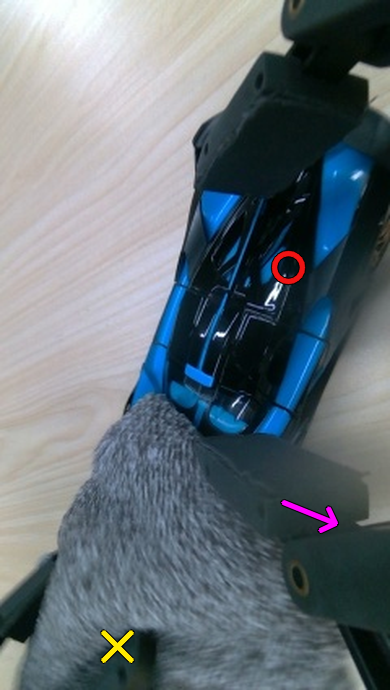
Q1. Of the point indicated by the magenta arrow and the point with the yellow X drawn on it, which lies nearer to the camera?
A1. The point indicated by the magenta arrow, it seems.

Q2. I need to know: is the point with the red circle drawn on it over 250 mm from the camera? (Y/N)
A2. N

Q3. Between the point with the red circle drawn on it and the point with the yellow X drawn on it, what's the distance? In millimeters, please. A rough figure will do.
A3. It's about 139 mm.

